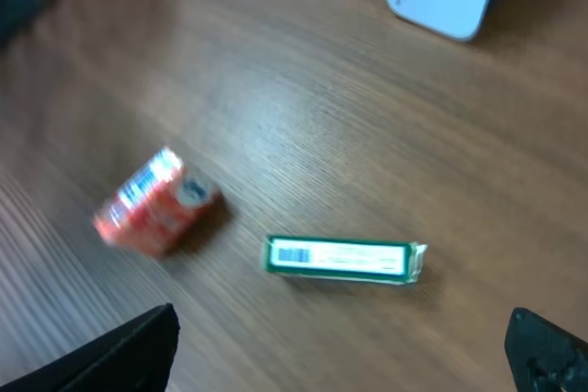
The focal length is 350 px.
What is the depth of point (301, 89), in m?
0.313
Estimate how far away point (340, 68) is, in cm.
31.3
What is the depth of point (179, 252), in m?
0.278
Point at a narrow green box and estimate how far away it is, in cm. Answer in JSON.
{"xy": [365, 260], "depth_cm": 21.2}
